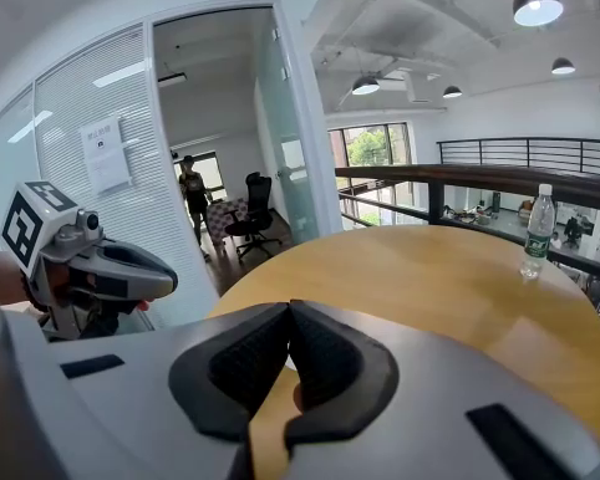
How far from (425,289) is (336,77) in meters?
4.931

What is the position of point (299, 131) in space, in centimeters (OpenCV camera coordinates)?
(0.0, -73.6, 113.6)

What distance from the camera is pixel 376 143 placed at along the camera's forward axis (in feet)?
15.857

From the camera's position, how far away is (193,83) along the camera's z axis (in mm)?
2634

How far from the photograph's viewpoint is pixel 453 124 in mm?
4247

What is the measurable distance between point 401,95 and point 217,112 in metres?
4.963

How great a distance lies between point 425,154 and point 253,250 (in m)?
6.057

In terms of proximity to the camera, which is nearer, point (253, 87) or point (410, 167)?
point (410, 167)

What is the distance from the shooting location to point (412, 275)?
489 millimetres

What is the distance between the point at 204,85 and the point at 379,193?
5262 mm

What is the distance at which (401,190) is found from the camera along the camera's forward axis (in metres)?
5.332

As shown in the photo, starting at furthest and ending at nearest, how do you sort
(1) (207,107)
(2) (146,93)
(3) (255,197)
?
1. (1) (207,107)
2. (3) (255,197)
3. (2) (146,93)

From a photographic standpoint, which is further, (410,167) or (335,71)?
(335,71)

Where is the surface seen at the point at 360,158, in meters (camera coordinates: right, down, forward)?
(1.722, -2.243, 4.804)

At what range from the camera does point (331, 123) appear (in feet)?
13.401

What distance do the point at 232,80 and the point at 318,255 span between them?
4.269 meters

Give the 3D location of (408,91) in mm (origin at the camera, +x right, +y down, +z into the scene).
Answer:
(2308, -2952, 2810)

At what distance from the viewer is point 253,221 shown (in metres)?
2.507

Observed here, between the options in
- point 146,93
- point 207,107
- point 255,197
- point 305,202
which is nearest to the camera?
point 146,93

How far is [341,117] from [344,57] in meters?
1.405

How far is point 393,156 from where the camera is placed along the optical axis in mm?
5174

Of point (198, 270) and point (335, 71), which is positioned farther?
point (335, 71)

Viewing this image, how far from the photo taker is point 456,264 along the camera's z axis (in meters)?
0.464
